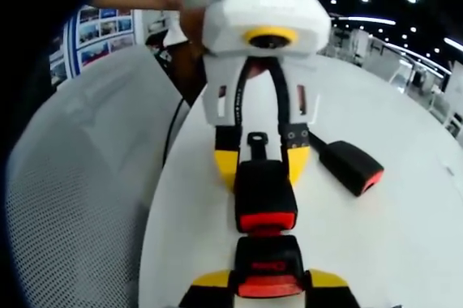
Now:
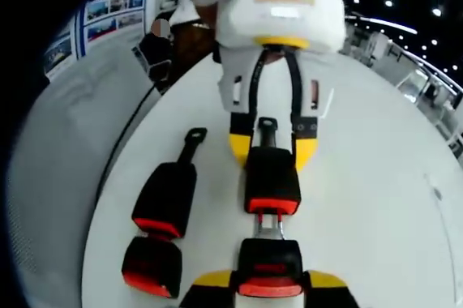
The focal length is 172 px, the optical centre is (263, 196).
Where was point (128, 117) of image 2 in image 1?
[164, 125]
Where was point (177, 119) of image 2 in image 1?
hidden
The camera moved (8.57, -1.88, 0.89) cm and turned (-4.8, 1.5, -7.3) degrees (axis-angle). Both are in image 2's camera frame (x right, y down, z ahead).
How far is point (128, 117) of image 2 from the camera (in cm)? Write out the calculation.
Same point in image 1: (164, 125)
Lens distortion: too large to triangulate
Depth by eye ≈ 21.0 cm
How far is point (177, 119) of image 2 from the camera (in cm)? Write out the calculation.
Same point in image 1: hidden, so can't triangulate
Depth by eye ≈ 23.5 cm
